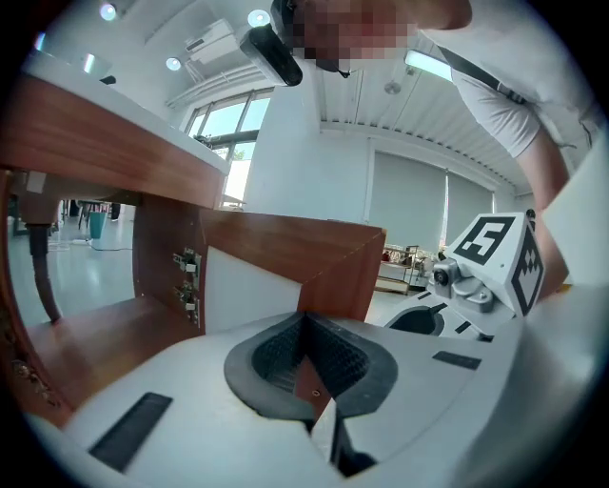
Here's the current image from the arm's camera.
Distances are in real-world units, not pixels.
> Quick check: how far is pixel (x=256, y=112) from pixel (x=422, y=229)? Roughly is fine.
558 cm
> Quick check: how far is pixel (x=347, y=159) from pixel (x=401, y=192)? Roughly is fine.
138 cm
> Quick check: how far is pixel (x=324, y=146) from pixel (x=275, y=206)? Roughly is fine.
171 cm
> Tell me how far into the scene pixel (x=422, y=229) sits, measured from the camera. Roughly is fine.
269 cm
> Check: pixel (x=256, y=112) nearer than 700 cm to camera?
yes
